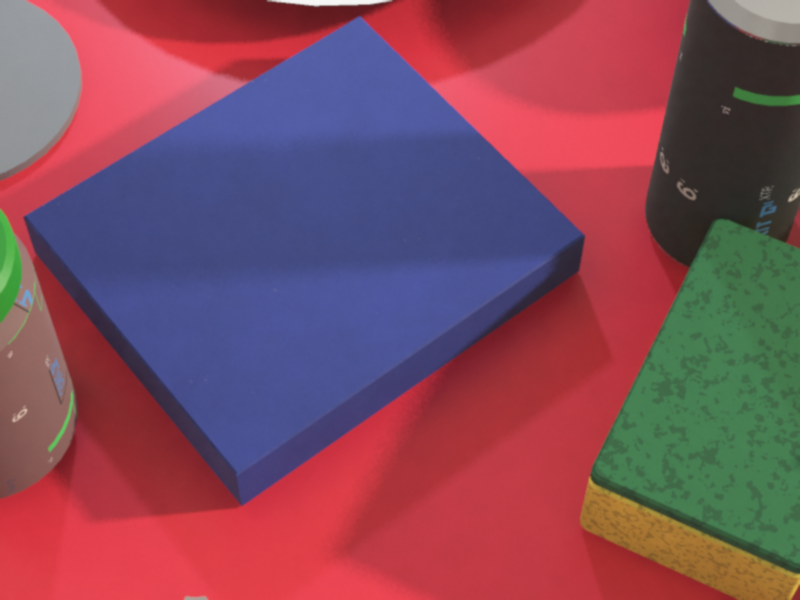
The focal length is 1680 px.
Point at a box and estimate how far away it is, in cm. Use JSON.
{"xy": [303, 253], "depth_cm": 57.9}
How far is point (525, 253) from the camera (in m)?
0.58
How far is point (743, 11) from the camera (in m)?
0.49
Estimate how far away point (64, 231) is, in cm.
58.3
